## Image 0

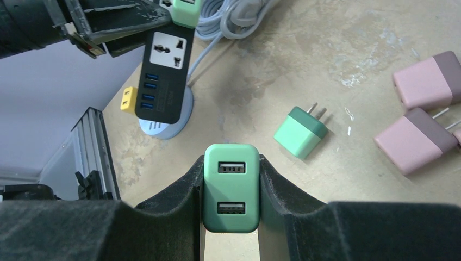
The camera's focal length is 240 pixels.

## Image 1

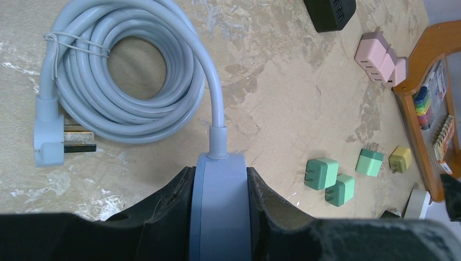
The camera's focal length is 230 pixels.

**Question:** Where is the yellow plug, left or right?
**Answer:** right

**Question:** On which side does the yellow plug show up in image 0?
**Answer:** left

